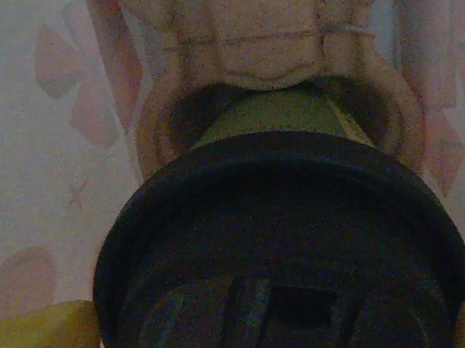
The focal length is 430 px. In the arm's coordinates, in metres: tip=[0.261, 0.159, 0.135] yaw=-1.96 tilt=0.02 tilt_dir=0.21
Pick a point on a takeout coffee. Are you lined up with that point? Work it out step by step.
Takeout coffee: at (283, 285)
Spot straight below the gripper: (277, 321)
Error right in the image ≈ 0.001 m
Error up in the image ≈ 0.018 m
Image right, in the arm's axes = (cos(yaw), sin(yaw)) = (cos(-1.96), sin(-1.96)) = (-0.379, -0.925)
Image up, in the arm's axes = (-sin(yaw), cos(yaw)) = (0.925, -0.379)
Move = error right × image right + error up × image up = 0.001 × (-0.379, -0.925) + 0.018 × (0.925, -0.379) = (0.016, -0.008) m
Goal = tip + move = (0.261, 0.159) + (0.016, -0.008) = (0.277, 0.151) m
Distance to move = √(0.016² + (-0.008)²) = 0.018 m
Lined up (within 0.02 m)? 0.018 < 0.02, so yes
